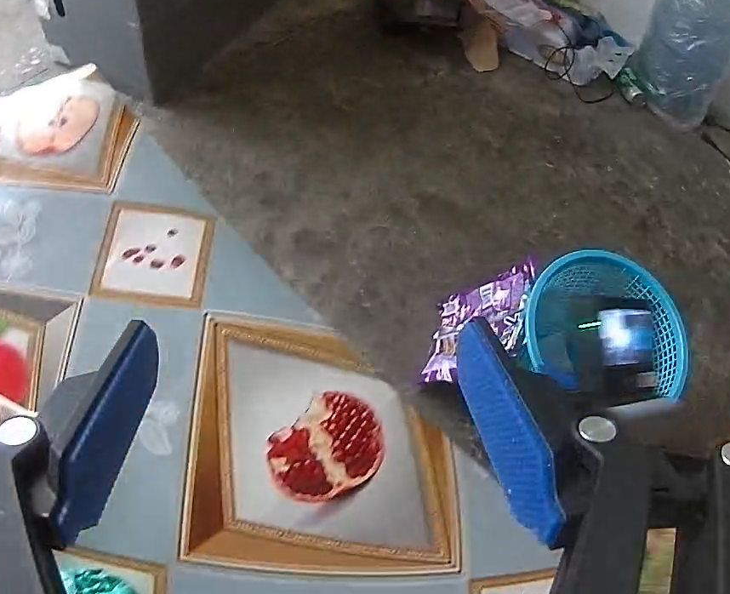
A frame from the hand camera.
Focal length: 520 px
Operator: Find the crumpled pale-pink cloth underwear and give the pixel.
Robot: I'd need a view that shows the crumpled pale-pink cloth underwear, and this one doesn't.
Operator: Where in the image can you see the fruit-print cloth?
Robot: [153, 251]
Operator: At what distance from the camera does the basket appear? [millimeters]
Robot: The photo places the basket at a depth of 652 millimetres.
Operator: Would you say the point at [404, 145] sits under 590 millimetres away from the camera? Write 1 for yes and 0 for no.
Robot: 0
